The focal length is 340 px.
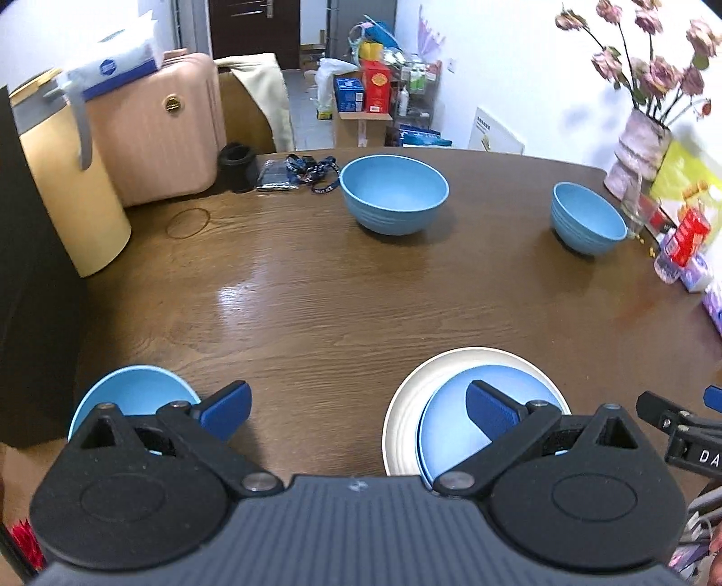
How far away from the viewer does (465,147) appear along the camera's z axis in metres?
1.67

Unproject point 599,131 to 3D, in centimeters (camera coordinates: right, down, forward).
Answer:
(75.7, -53.6, 77.1)

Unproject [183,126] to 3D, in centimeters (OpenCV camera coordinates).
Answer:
(-27.4, -26.9, 42.0)

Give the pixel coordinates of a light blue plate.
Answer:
[451, 419]

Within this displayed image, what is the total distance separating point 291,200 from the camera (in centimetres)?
53.3

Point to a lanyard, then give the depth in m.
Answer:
(312, 171), 0.560 m

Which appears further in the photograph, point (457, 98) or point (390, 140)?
point (390, 140)

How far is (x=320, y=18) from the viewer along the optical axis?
3372mm

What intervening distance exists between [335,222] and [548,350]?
13.79 inches

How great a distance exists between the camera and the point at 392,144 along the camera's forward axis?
82.11 inches

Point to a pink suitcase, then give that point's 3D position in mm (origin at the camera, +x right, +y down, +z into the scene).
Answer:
(158, 130), at (-316, -266, 409)

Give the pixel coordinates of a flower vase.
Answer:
[641,153]

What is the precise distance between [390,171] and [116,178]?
1.553 feet

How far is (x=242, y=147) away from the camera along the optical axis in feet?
1.73

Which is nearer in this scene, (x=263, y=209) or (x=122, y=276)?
(x=122, y=276)

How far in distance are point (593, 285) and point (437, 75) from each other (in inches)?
75.73

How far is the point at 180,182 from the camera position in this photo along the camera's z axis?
0.49m

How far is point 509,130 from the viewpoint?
1.24m

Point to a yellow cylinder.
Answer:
(72, 189)

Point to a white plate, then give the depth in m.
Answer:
[406, 397], 0.311 m

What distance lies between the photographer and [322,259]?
0.45 meters

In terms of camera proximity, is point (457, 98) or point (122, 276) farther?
point (457, 98)

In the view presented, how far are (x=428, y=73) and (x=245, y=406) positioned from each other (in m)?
2.21
